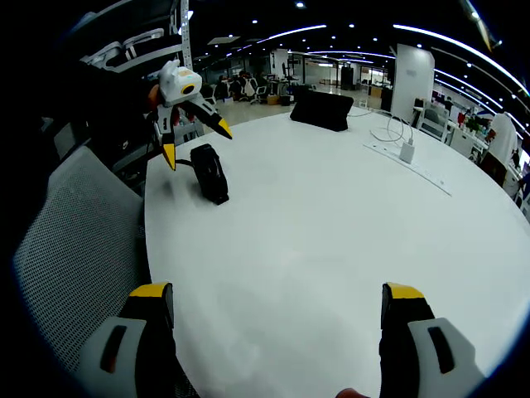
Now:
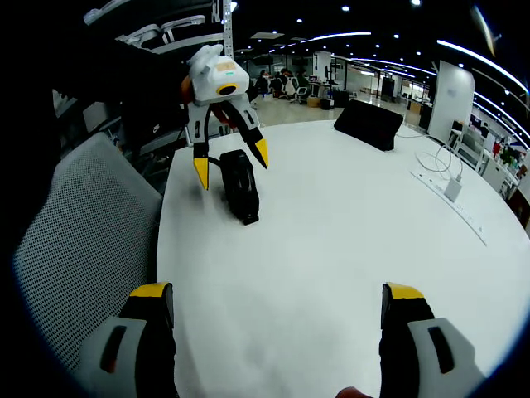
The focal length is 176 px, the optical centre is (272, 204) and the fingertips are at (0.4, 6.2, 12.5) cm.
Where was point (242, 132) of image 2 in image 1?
[203, 119]
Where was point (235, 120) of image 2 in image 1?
[196, 112]
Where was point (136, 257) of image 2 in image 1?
[126, 256]
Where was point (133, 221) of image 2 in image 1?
[120, 222]
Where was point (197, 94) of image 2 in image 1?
[167, 97]
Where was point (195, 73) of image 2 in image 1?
[164, 82]
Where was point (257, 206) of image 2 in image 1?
[226, 187]
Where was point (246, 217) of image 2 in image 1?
[218, 198]
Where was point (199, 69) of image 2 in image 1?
[166, 78]
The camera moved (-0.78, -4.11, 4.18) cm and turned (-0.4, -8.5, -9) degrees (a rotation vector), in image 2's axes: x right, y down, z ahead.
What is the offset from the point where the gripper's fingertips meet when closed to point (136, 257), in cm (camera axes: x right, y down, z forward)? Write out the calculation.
In image 1: (126, 256)
Lens distortion: too large to triangulate
Depth ≈ 20.4 cm
Right of the camera ≈ -21.1 cm
Down from the camera ≈ 8.3 cm
From the fingertips = (right, down, depth) - fingertips = (-21.1, 8.3, 20.4) - (0.4, 6.2, 12.5) = (-21.5, 2.1, 7.9) cm
Between the fingers? no
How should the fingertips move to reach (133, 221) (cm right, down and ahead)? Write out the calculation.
In image 1: (120, 222)
Lens distortion: too large to triangulate
Depth ≈ 23.3 cm
Right of the camera ≈ -23.8 cm
Down from the camera ≈ 3.0 cm
From the fingertips = (right, down, depth) - fingertips = (-23.8, 3.0, 23.3) - (0.4, 6.2, 12.5) = (-24.2, -3.2, 10.8) cm
Between the fingers? no
